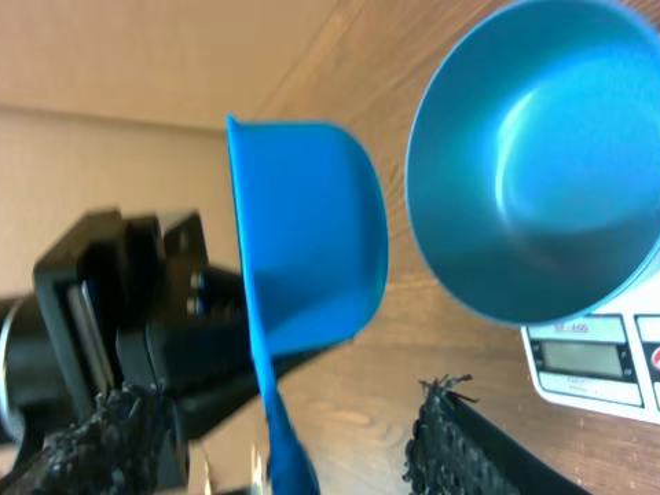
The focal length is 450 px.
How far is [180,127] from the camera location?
79.0 centimetres

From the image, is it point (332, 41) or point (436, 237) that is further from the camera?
point (332, 41)

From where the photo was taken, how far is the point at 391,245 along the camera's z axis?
49.9cm

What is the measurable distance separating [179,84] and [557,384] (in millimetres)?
627

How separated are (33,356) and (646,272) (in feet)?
0.75

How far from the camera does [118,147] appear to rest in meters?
0.75

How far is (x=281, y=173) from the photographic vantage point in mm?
127

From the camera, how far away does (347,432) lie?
58.7cm

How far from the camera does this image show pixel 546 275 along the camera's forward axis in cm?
27.9

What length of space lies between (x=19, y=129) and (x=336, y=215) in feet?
2.43

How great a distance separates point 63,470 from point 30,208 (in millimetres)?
752

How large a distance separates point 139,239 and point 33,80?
60.3 cm

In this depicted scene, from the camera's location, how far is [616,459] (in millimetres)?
297

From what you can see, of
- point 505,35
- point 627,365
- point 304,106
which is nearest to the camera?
point 505,35

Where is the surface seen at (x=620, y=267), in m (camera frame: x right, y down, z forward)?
(0.152, 0.010, 0.245)

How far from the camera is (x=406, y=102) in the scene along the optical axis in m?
0.47

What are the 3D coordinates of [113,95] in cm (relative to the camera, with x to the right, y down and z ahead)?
(-33.6, -23.6, 66.4)

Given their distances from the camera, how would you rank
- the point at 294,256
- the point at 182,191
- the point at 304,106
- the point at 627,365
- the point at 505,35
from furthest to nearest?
the point at 182,191 > the point at 304,106 > the point at 627,365 > the point at 505,35 > the point at 294,256

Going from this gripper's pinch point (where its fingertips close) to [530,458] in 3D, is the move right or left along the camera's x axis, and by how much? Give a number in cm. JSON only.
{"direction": "right", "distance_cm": 3.6}

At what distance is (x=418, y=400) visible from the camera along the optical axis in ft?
1.52

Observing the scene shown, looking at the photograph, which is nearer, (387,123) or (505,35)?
(505,35)

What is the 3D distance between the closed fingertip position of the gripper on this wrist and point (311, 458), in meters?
0.66

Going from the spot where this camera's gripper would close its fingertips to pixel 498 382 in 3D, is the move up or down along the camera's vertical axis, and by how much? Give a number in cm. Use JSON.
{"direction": "down", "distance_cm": 7.6}

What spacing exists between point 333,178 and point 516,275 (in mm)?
197

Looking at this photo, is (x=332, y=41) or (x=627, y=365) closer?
(x=627, y=365)

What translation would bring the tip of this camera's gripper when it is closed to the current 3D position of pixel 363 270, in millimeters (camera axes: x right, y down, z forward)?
(18, -27, 43)

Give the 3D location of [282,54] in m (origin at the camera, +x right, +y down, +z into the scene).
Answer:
(-0.071, -0.285, 0.652)
